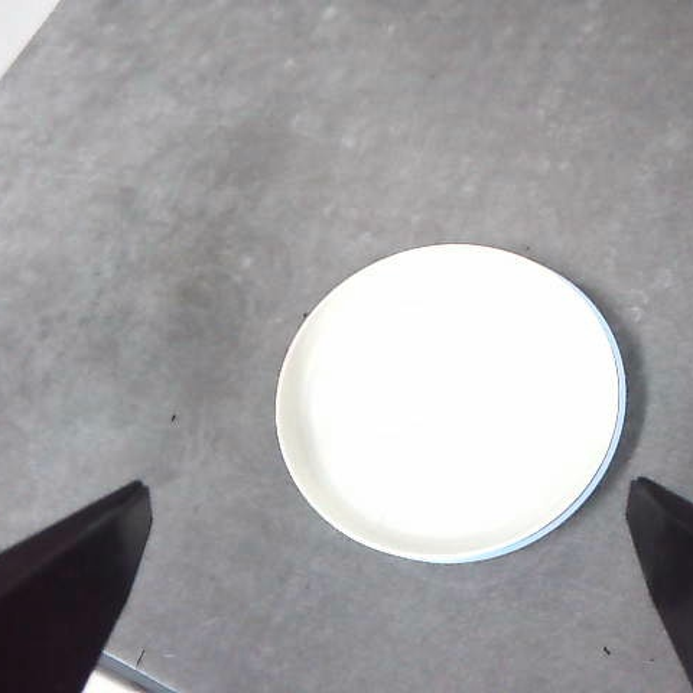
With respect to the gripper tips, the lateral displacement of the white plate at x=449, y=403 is 38 millimeters right.
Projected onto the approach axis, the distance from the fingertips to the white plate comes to 263 millimeters.
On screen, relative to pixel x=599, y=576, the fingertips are higher.
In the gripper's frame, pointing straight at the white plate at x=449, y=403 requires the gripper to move down.
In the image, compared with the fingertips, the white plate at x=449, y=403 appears higher.
